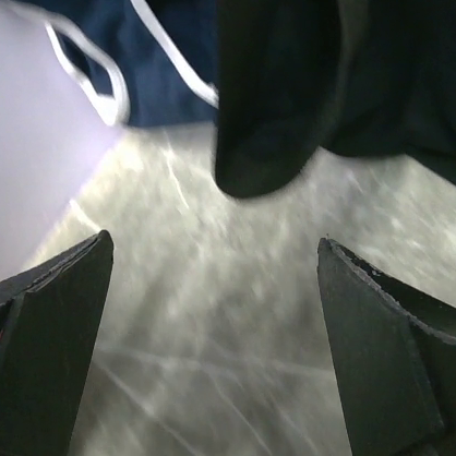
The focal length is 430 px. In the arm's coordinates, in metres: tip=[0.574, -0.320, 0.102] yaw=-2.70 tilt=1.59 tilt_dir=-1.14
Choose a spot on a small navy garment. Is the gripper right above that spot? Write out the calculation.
Small navy garment: at (121, 0)
Spot straight below the gripper: (278, 334)
Gap right in the picture ~ -0.050 m
Gap up in the picture ~ 0.157 m
Picture right, in the arm's axes = (cos(yaw), sin(yaw)) = (cos(-2.70), sin(-2.70)) = (-0.904, -0.427)
Picture up, in the arm's axes = (-sin(yaw), cos(yaw)) = (0.427, -0.904)
Move = gap right * picture right + gap up * picture up = -0.050 * (-0.904, -0.427) + 0.157 * (0.427, -0.904) = (0.112, -0.121) m
New position = tip + move = (0.574, -0.320) + (0.112, -0.121) = (0.686, -0.441) m
Length of the move = sqrt(0.112**2 + (-0.121)**2) = 0.165 m
Lined up (within 0.02 m)? 0.165 >= 0.02, so no
